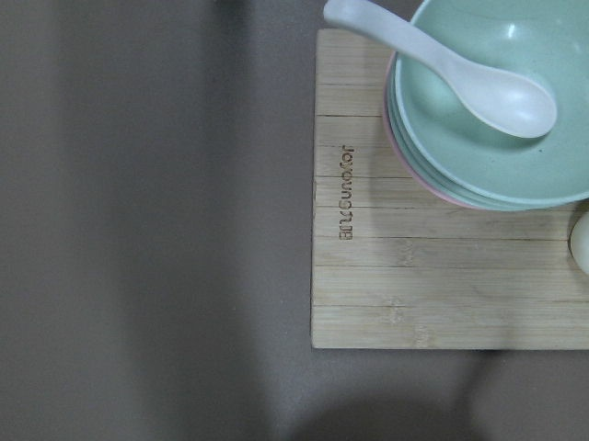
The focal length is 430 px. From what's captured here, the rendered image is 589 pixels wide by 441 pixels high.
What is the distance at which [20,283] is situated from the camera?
0.334m

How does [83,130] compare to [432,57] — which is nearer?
[432,57]

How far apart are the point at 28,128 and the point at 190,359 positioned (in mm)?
219

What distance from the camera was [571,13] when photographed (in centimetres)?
23.8

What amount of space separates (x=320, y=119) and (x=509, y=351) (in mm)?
237

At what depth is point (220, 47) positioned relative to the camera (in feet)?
1.060

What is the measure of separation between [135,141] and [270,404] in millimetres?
234

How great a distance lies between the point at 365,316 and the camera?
0.330m

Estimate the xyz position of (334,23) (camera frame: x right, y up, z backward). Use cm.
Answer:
(2.0, 10.2, -22.1)

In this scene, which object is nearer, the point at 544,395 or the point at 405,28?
the point at 405,28

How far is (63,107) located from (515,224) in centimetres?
35.9

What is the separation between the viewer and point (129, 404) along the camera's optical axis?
1.118ft

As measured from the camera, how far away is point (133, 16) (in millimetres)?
321

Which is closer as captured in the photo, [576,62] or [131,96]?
[576,62]

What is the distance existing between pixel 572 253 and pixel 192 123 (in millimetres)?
307

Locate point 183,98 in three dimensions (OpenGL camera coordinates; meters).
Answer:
(-0.086, 0.092, -0.325)

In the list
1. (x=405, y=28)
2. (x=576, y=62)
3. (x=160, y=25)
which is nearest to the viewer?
(x=405, y=28)

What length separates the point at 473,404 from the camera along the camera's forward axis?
34.2 cm

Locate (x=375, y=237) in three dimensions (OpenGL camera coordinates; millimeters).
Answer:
(62, -14, -326)

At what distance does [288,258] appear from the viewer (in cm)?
33.4

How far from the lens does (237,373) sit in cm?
34.0

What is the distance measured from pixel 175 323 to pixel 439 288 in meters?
0.209

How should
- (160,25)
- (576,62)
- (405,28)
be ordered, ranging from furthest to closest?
(160,25) > (576,62) > (405,28)
